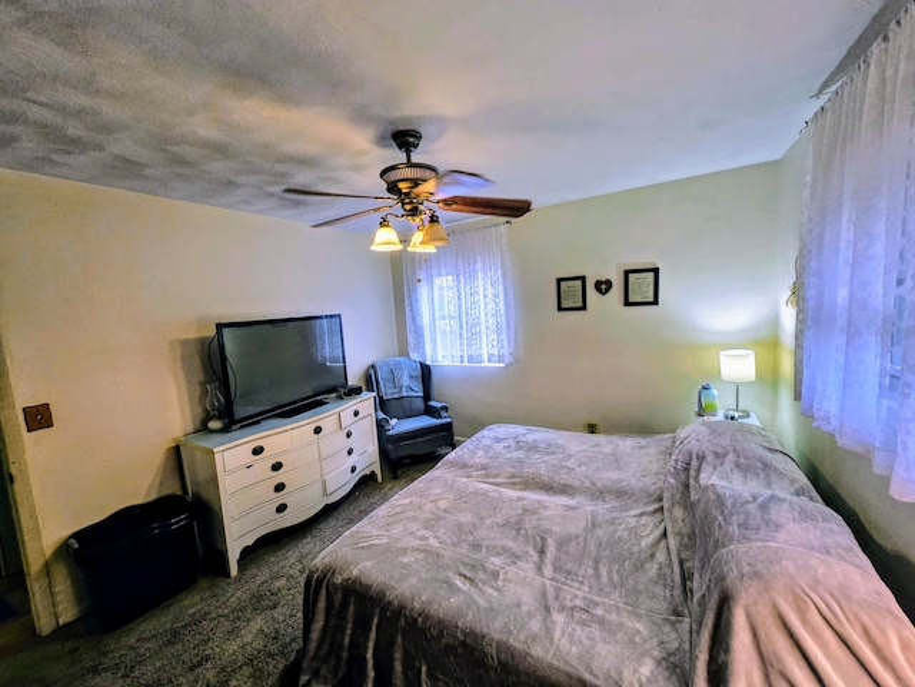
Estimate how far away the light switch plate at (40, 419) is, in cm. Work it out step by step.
Opposite edges: (23, 420), (52, 415)
Physical size ≈ 15.5 cm
Apparent size = √((52 − 23)² + (420 − 415)²) = 29 px
Focal length ≈ 380 px
Depth = focal length × physical size / apparent size = 380 × 15.5 / 29 = 203.1 cm
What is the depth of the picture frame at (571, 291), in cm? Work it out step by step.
Opposite edges: (571, 276), (571, 311)
Physical size ≈ 32.2 cm
Apparent size = 311 − 276 = 35 px
Depth = focal length × physical size / apparent size = 380 × 32.2 / 35 = 349.6 cm
